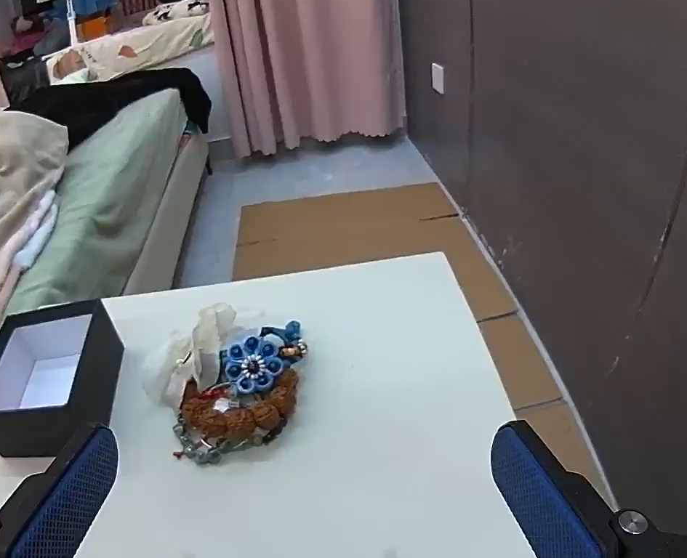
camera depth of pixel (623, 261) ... 59.6 centimeters
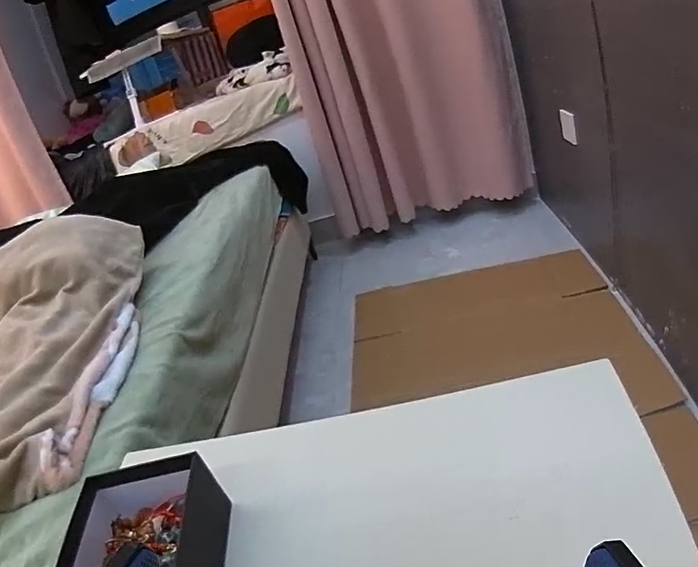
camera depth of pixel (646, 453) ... 27.4 centimeters
